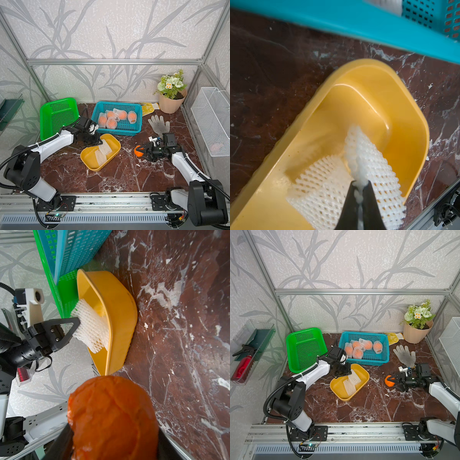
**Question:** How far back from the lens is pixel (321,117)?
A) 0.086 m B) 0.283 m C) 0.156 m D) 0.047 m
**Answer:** C)

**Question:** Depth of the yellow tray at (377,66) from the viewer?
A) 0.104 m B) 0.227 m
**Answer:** A)

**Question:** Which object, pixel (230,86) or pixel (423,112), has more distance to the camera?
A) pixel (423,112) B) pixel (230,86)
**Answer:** A)

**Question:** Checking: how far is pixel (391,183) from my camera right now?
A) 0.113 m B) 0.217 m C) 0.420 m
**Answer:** A)

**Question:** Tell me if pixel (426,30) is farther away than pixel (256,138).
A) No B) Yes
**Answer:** A)

